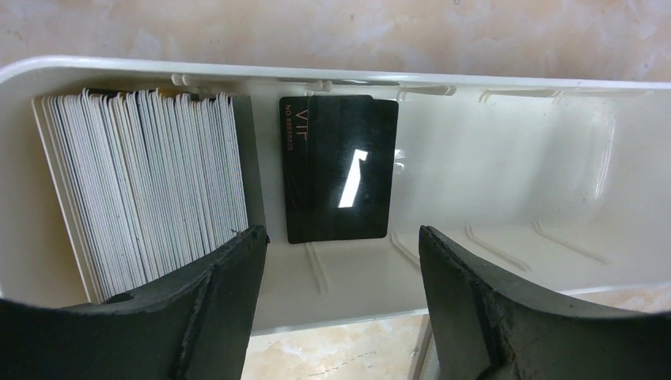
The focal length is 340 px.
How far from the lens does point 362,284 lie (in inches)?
6.92

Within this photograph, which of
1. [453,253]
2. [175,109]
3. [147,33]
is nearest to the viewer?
[453,253]

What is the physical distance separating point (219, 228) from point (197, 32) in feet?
0.343

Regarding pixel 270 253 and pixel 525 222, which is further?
pixel 525 222

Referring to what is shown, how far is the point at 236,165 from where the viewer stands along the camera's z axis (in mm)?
141

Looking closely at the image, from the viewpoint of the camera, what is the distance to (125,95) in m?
0.126

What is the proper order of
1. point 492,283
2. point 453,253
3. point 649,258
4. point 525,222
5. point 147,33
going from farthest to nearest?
point 525,222 > point 649,258 > point 147,33 > point 453,253 > point 492,283

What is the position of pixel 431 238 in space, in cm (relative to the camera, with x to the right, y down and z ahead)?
(3.4, 1.8, 13.0)

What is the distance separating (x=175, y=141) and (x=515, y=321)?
0.415 feet

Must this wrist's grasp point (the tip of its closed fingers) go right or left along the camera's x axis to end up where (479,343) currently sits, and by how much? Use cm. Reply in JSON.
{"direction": "right", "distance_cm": 3.4}

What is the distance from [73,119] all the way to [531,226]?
27.1cm

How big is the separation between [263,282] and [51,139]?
0.349 ft

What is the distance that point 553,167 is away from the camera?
24.0 centimetres

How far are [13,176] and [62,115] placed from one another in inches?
1.01

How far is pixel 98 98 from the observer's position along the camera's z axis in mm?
123

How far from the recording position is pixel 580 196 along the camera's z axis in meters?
0.251

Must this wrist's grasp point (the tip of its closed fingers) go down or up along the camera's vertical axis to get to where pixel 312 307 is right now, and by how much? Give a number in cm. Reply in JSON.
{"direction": "down", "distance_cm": 3.5}

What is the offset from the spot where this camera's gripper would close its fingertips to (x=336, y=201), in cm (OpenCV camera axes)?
(-0.3, -1.2, 5.7)

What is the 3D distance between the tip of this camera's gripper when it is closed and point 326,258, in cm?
5.6

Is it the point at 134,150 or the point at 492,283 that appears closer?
the point at 492,283

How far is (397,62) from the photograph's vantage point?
0.200 m

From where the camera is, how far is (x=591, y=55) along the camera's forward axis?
0.741 ft

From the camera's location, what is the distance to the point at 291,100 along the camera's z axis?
0.186m

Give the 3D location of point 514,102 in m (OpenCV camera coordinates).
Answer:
(0.113, -0.057, 0.221)

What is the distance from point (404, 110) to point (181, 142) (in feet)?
0.419

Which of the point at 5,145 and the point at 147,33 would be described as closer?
the point at 5,145

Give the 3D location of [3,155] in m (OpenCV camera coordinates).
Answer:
(-0.112, -0.011, 0.112)
